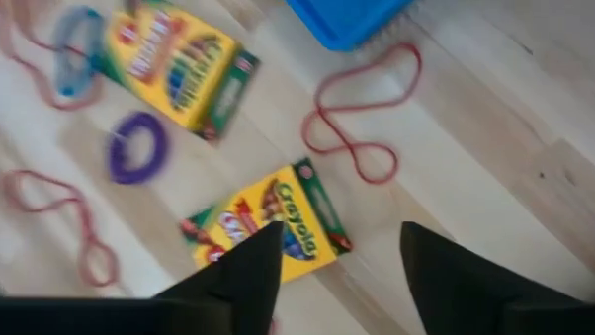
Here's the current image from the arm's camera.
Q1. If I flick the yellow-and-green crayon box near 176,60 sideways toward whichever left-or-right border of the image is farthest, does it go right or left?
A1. Right.

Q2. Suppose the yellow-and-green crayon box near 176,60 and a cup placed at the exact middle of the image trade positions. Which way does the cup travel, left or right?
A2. Left.

